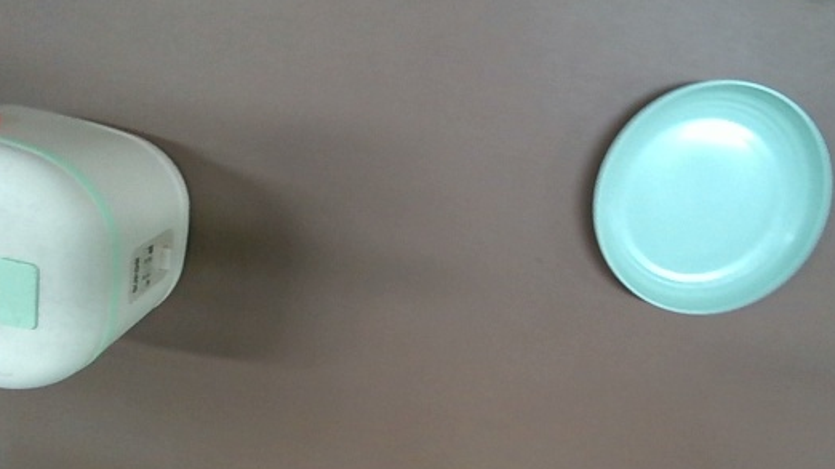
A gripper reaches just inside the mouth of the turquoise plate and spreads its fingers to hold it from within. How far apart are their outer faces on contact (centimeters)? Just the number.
18.8
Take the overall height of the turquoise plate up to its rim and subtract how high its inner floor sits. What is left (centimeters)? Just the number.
1.5
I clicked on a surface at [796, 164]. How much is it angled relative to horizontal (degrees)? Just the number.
19
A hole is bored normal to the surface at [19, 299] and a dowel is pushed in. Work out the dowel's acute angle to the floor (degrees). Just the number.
87
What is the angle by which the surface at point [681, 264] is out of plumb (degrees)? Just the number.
88
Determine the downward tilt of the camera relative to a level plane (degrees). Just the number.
75
